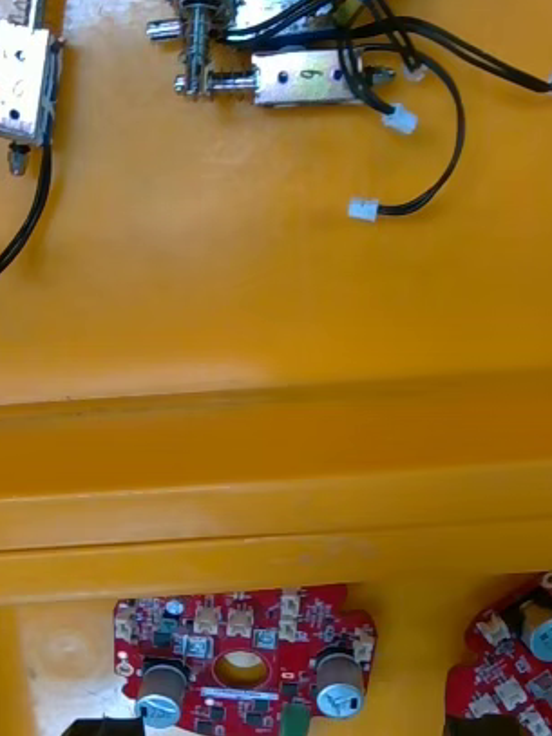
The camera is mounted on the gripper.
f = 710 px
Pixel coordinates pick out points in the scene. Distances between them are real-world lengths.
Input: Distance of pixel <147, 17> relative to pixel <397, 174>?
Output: 0.084 m.
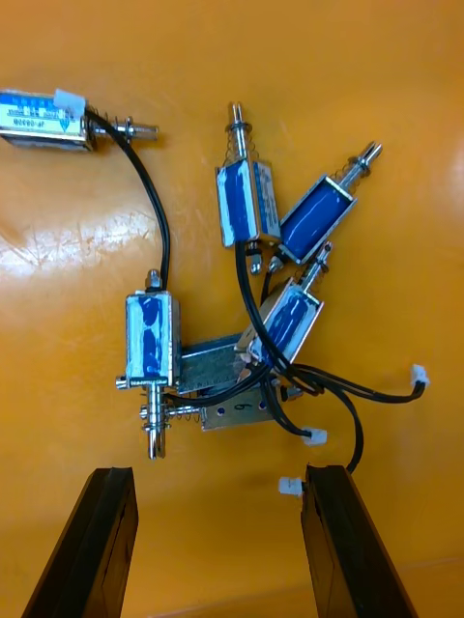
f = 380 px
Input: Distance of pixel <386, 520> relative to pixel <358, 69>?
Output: 0.182 m.
